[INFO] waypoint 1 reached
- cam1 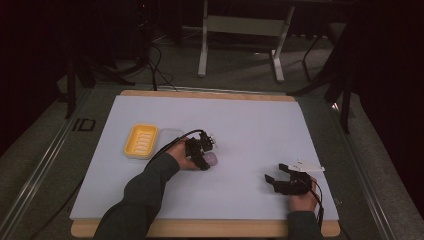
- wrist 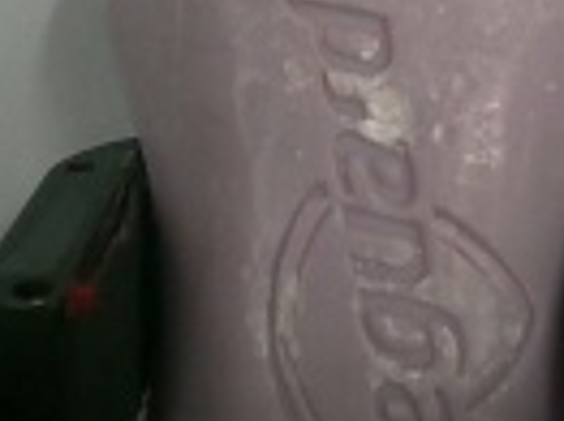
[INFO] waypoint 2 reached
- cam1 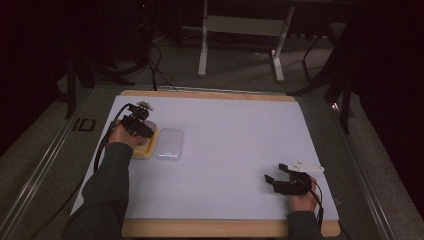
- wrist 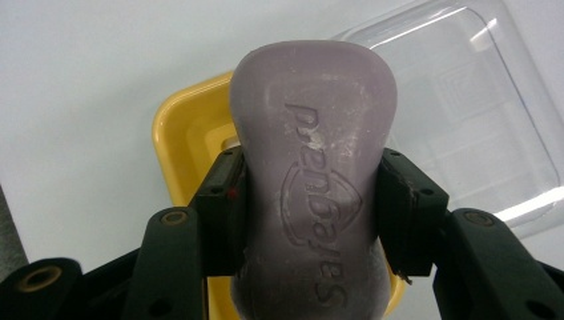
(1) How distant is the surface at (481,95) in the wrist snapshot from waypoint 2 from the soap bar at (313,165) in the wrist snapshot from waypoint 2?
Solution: approx. 14.0 centimetres
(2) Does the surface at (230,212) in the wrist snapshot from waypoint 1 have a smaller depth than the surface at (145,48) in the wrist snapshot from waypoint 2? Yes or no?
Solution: yes
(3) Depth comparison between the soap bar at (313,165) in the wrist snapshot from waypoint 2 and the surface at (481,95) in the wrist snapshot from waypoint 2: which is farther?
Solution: the surface at (481,95) in the wrist snapshot from waypoint 2
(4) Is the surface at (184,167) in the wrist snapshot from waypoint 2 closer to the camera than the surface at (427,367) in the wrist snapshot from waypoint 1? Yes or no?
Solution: no
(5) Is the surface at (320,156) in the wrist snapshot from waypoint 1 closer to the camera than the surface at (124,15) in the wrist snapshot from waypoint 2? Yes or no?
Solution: yes
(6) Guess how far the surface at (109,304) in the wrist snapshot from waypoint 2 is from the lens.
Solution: approx. 6.0 centimetres
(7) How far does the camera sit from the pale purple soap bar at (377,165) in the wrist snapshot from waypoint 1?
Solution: approx. 7.6 centimetres
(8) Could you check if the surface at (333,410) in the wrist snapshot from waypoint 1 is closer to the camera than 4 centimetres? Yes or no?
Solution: no
